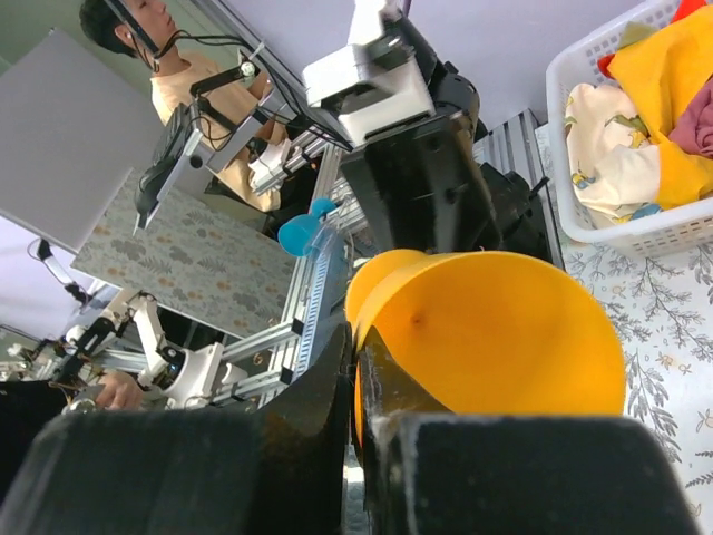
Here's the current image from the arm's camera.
whats closer to the camera pixel column 499, row 328 or pixel column 212, row 268
Tell me briefly.
Answer:
Closer: pixel column 499, row 328
Pixel column 212, row 268 and pixel column 216, row 300: distance? Answer in a sentence.
Answer:
It's about 0.6 ft.
Looking at this photo, what's the depth of pixel column 114, row 172? Tell me briefly.
Answer:
Estimated at 6.9 ft.
Which of pixel column 201, row 330 or pixel column 147, row 243 is the shorter distance from the camera? Tell me briefly.
Answer:
Pixel column 147, row 243, it seems.
